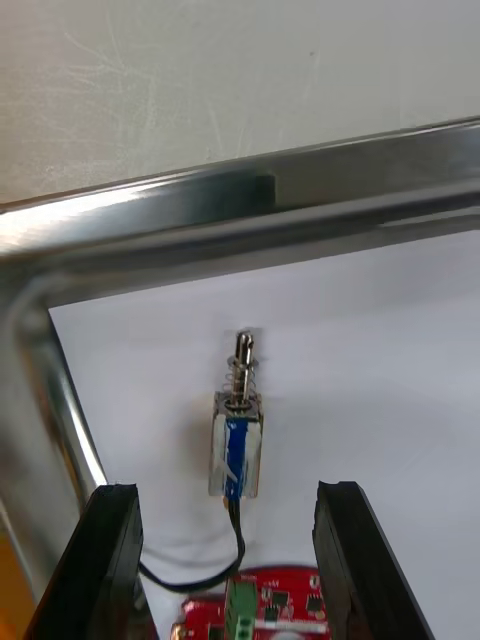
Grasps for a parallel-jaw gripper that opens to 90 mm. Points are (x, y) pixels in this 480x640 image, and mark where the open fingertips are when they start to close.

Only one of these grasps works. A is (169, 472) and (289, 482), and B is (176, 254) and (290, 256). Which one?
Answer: A

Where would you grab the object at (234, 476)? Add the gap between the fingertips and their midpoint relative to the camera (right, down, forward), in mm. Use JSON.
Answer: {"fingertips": [[174, 457], [288, 464]], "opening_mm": 38, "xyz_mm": [0, 51, 131]}

